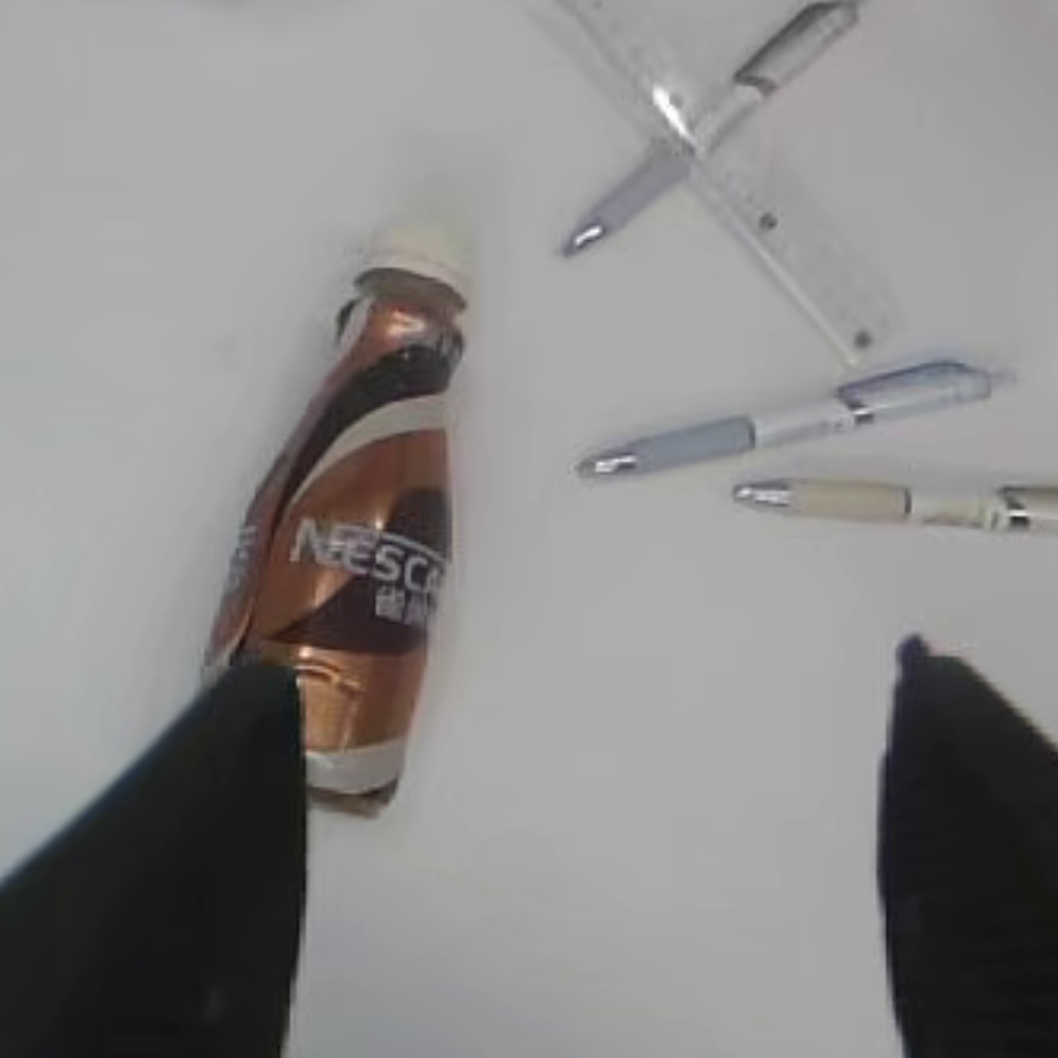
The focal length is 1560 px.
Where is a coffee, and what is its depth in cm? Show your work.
Pixel: (361, 543)
Edges: (255, 491), (451, 537)
Apparent size = sqrt((451 - 255)^2 + (537 - 491)^2) = 201 px
Real size ≈ 5.4 cm
Distance from the camera = focal length * real size / apparent size = 1560 * 5.4 / 201 = 41.9 cm
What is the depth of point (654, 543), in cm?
48.3
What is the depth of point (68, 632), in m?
0.443
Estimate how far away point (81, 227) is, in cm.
47.6
